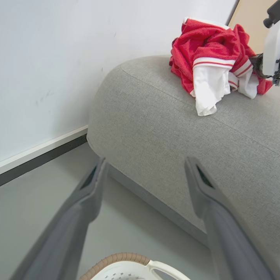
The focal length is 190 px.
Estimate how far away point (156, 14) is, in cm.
62.4
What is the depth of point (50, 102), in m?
0.465
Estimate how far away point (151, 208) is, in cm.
53.8
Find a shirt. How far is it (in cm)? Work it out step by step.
Pixel: (211, 51)
Endpoints: (178, 77), (247, 44)
Span in the image = √((247 - 178)² + (77 - 44)²) = 76 px
Actual span ≈ 14.5 cm
Distance from the camera = focal length · actual span / span in the image = 190 · 14.5 / 76 = 36.2 cm
